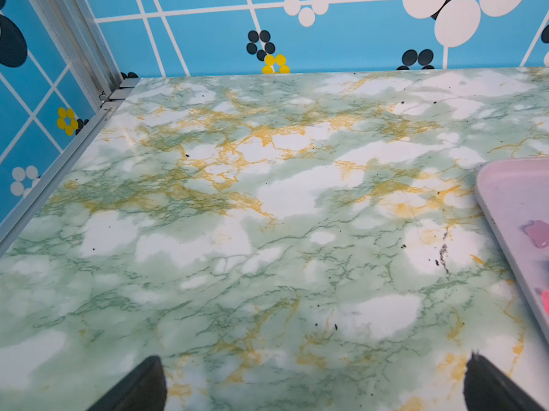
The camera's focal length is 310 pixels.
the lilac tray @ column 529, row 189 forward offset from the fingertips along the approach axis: 161 millimetres
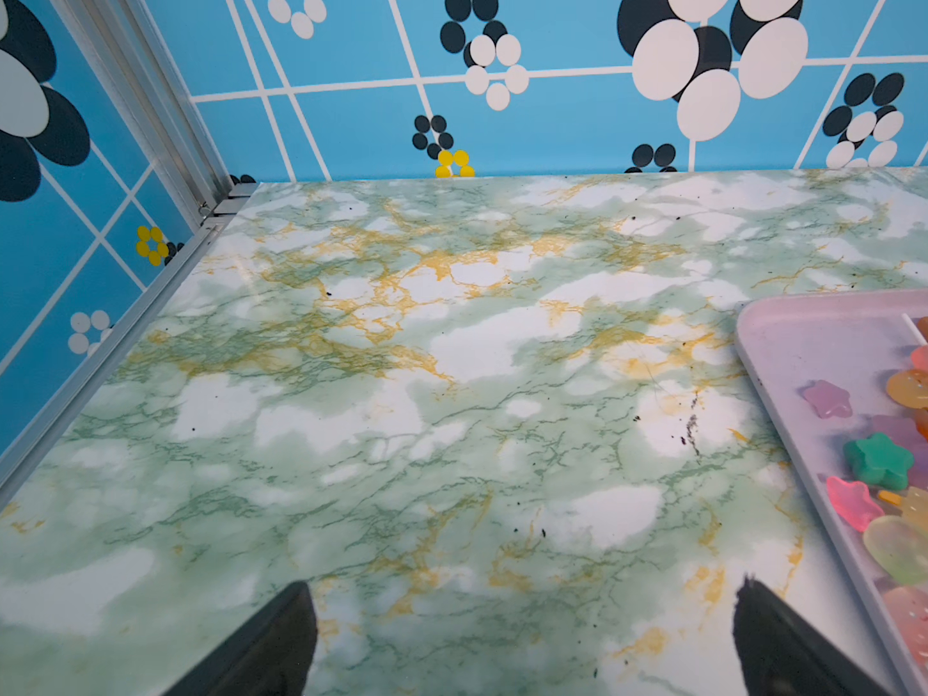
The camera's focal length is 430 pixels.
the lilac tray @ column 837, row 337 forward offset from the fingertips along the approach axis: 166 millimetres
